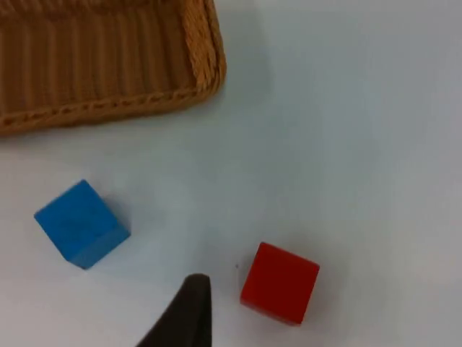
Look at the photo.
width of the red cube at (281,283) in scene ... 5 centimetres
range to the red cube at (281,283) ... 32 centimetres
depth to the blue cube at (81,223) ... 35 centimetres
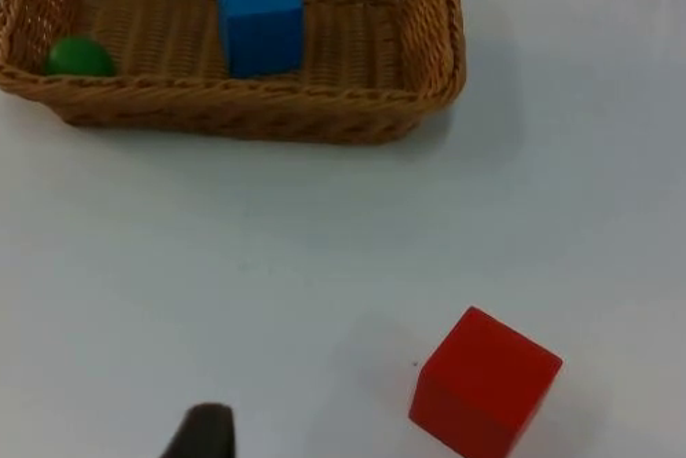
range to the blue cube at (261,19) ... 53 centimetres
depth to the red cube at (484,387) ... 37 centimetres
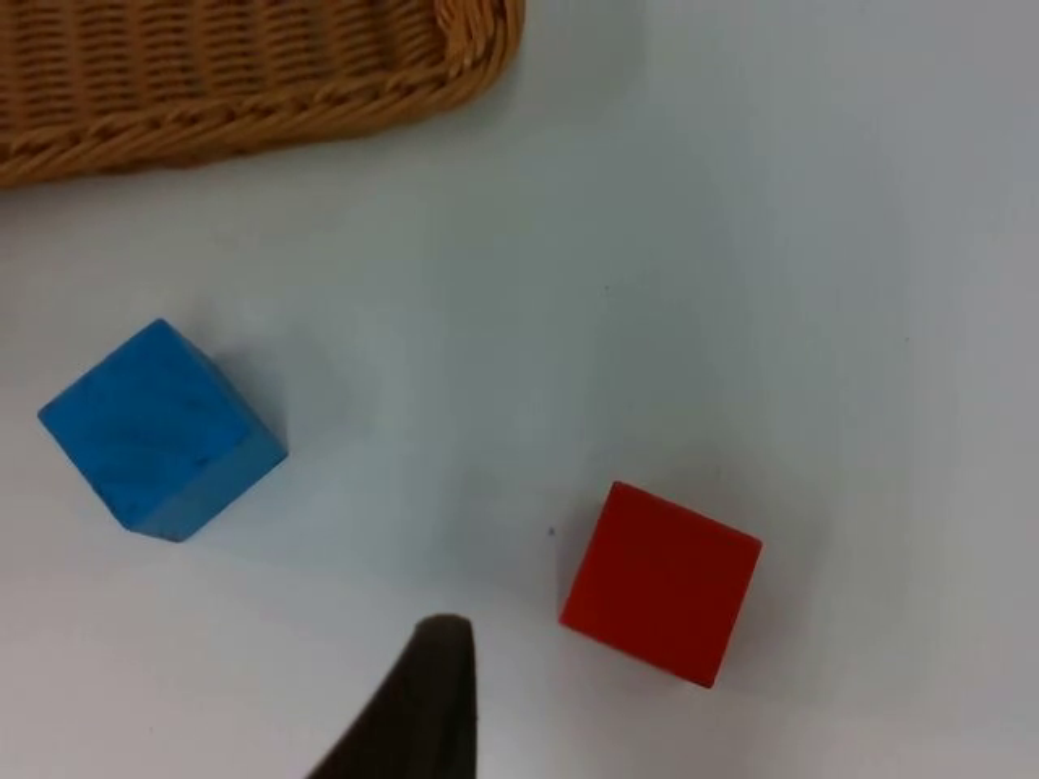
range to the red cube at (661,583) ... 29 centimetres
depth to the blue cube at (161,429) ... 31 centimetres
